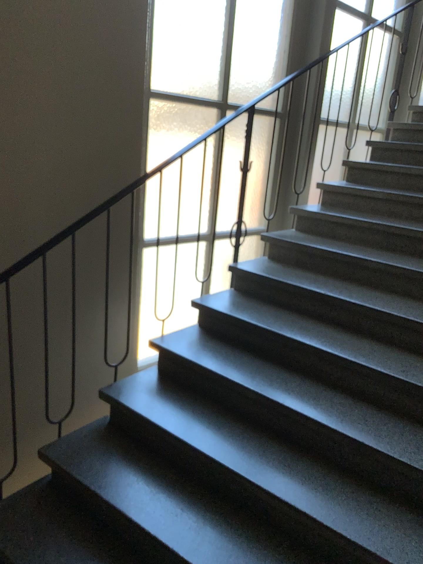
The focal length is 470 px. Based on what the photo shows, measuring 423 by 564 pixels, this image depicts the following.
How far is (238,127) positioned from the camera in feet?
10.8

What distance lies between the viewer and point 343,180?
3.52 metres

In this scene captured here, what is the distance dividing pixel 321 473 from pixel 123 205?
158 cm

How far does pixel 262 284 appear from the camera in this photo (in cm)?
273

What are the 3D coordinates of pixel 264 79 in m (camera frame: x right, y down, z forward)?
(0.38, -1.40, 3.38)

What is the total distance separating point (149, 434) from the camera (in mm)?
2104

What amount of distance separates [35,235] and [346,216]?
1915 mm

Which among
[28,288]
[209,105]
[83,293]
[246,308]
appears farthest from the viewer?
[209,105]

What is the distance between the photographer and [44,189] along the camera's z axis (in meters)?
2.16

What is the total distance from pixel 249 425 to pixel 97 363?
0.98 metres

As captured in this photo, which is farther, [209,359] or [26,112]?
[209,359]

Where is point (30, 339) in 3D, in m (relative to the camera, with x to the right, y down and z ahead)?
(-0.84, 0.30, 2.21)

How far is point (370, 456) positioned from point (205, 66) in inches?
96.4

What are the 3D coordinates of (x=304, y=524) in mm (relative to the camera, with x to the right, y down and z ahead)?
(323, 860, 1641)

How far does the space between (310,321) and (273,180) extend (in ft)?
5.31

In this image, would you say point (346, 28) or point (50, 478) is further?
point (346, 28)

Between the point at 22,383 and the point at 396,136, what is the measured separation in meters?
3.16

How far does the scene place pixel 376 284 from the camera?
2.57 m

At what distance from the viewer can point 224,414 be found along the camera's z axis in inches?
83.5

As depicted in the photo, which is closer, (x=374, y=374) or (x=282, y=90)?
(x=374, y=374)

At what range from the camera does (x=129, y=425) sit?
7.09ft

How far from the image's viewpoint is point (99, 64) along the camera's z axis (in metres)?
2.19

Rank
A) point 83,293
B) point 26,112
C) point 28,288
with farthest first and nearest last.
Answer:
point 83,293, point 28,288, point 26,112
